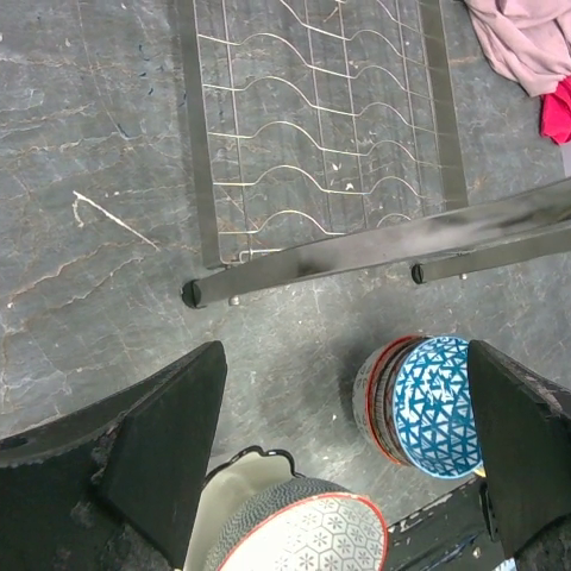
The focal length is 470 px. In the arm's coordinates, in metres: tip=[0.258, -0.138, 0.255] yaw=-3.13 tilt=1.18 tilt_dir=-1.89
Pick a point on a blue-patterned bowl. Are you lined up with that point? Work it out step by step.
Blue-patterned bowl: at (432, 389)
Where the gripper would land if lowered straight down: (140, 361)
Offset right in the image ≈ 0.205 m
Offset up in the image ≈ -0.023 m
Image right, in the arm's axes = (cos(yaw), sin(yaw)) = (cos(-3.13), sin(-3.13)) = (-1.000, -0.012)
Image up, in the arm's axes = (-sin(yaw), cos(yaw)) = (0.012, -1.000)
Move = offset right × image right + offset up × image up = 0.205 × (-1.000, -0.012) + (-0.023) × (0.012, -1.000) = (-0.205, 0.021) m
Target = tip + move = (0.258, -0.138) + (-0.205, 0.021) = (0.053, -0.117) m
Length of the move = √((-0.205)² + 0.021²) = 0.206 m
Lined up (within 0.02 m)? 0.206 ≥ 0.02, so no
